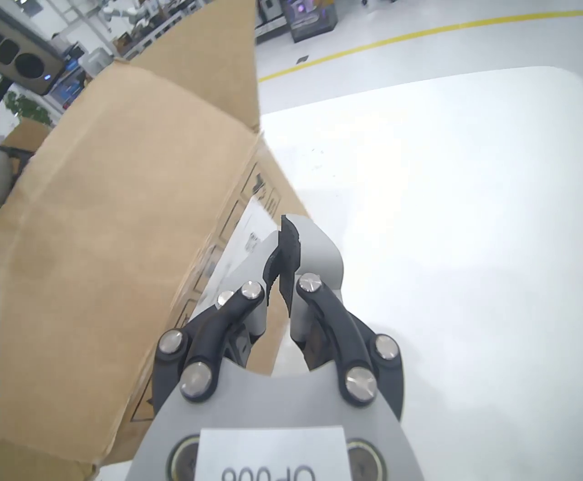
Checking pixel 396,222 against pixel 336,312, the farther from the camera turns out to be pixel 396,222.
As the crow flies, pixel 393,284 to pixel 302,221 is 6.7 inches.
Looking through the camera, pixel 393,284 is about 9.1 inches away.
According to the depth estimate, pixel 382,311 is 8.8 inches from the camera.
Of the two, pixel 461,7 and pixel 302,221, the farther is pixel 461,7.
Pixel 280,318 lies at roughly 9.1 inches from the camera.
